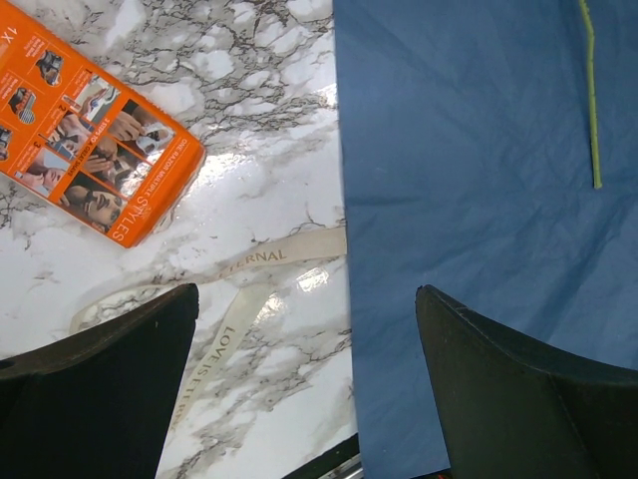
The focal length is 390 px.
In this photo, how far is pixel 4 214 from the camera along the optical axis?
0.300 m

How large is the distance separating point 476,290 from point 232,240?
0.240 m

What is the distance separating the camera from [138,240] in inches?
12.03

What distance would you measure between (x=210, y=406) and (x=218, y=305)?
0.318ft

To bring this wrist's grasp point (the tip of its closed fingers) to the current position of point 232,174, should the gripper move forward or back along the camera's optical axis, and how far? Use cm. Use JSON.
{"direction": "forward", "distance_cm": 17.7}

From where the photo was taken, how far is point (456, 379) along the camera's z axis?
0.107 metres

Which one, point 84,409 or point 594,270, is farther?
point 594,270

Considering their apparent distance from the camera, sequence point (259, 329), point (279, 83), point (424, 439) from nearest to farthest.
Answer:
point (279, 83)
point (259, 329)
point (424, 439)

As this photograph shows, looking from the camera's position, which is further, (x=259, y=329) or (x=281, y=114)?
(x=259, y=329)

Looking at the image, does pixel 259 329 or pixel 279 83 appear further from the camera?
pixel 259 329

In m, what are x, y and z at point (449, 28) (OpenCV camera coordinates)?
(0.112, -0.189, 0.339)

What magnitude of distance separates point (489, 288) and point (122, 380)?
36.6 cm

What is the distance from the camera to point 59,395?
7.2 centimetres

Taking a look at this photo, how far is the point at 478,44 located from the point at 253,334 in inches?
12.99

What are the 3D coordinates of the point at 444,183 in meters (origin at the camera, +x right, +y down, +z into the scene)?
(0.114, -0.057, 0.362)

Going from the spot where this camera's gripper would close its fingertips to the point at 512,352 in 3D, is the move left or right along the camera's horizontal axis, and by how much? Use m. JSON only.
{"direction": "right", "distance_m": 0.047}

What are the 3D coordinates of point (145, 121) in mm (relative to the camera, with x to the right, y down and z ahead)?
(-130, -90, 285)

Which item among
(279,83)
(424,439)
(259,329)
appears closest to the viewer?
(279,83)

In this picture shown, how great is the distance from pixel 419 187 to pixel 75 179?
0.280 metres

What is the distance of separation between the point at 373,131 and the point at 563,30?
0.677 ft

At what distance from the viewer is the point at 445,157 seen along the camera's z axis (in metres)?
0.358

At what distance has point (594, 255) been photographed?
1.333 feet

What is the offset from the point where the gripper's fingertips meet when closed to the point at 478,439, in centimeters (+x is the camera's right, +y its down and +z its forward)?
(4.4, 2.8, -5.7)

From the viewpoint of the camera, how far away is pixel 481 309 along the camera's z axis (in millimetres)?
391

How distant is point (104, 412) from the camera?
87 millimetres

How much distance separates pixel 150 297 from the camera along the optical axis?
0.330m

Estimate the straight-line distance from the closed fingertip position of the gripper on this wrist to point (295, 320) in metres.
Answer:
0.215
